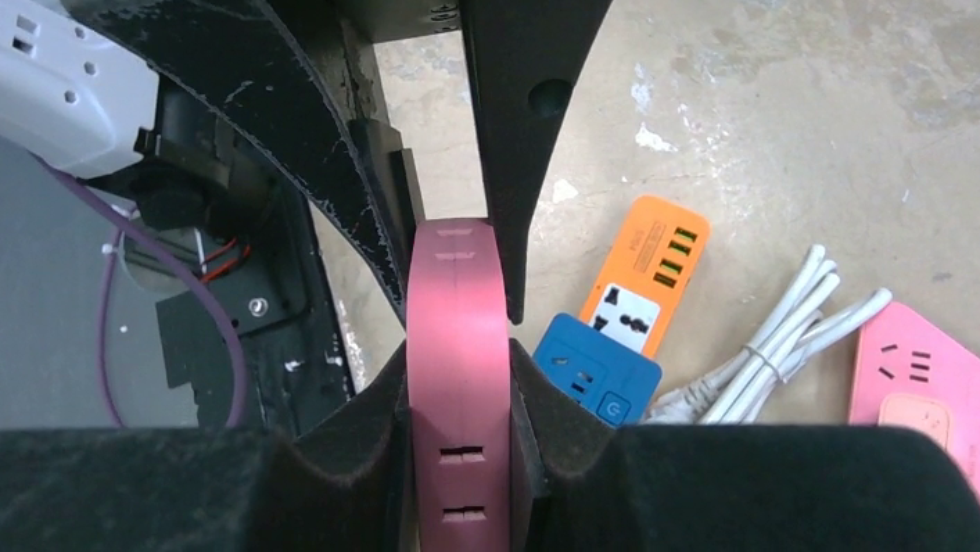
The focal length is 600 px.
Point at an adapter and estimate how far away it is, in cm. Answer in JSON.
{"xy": [592, 368], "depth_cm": 29.6}
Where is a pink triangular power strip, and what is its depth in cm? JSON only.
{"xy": [915, 361], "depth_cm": 31.7}
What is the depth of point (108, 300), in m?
0.456
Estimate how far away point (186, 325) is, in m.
0.436
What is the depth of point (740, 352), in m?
0.344
